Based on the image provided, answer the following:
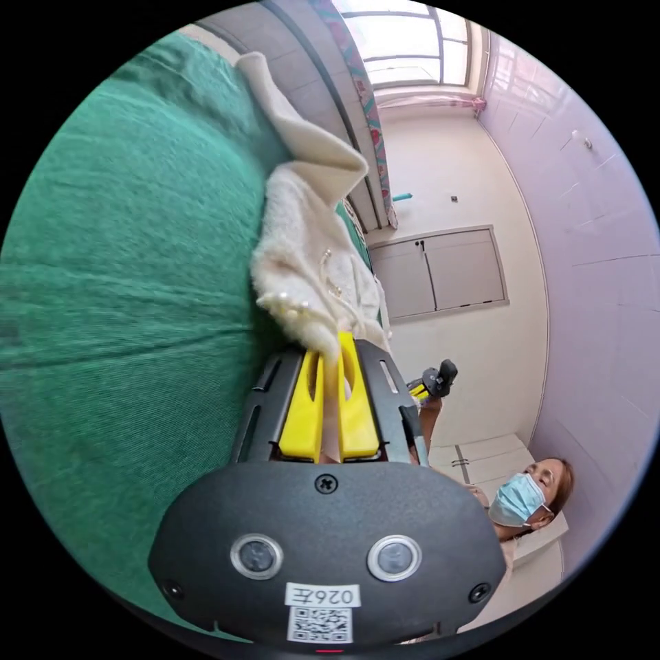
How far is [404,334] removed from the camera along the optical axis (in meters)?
2.438

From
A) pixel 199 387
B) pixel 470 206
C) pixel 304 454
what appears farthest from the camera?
pixel 470 206

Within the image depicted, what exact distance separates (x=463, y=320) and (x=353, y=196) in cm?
195.7

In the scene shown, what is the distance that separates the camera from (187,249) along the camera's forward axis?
0.306ft

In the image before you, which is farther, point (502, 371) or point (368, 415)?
point (502, 371)

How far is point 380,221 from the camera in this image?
2.039 metres

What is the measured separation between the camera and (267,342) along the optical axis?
15.8cm

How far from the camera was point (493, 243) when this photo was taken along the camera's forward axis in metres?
1.850

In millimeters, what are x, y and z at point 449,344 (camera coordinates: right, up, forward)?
(1530, -91, 2274)

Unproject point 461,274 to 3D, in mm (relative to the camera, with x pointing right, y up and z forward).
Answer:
(1634, 793, 2076)

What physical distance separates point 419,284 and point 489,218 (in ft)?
4.769

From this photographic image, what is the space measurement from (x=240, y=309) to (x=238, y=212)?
0.089m

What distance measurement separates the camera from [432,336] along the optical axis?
2.334 m

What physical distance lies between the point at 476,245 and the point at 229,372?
114.13 inches

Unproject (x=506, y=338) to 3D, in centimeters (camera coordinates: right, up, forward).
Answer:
(237.7, -2.1, 202.5)

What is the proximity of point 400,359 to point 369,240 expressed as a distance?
160.9 centimetres

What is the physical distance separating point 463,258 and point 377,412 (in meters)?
2.748

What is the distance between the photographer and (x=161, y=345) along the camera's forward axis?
76 mm

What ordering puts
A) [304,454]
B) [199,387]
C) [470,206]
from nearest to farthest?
[304,454]
[199,387]
[470,206]

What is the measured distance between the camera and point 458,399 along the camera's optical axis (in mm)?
2317

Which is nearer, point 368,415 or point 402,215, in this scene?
point 368,415

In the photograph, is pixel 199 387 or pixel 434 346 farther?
pixel 434 346

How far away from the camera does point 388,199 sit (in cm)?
156.0
